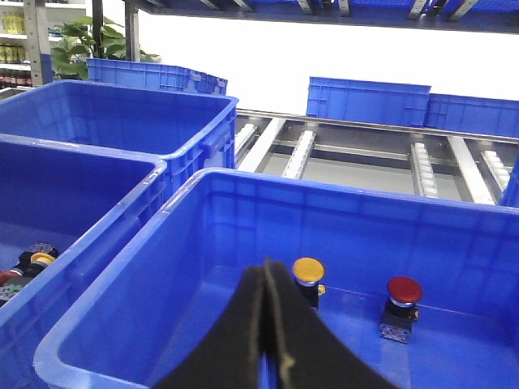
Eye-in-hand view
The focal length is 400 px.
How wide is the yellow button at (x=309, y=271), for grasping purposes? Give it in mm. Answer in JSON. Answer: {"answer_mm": 36}
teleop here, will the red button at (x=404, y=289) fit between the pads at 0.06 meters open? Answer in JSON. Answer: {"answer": true}
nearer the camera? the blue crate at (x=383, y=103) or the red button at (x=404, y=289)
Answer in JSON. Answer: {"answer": "red button"}
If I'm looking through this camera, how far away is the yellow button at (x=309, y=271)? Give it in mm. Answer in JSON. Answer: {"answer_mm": 458}
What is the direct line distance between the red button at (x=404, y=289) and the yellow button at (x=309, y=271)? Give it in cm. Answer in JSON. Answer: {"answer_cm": 10.4}
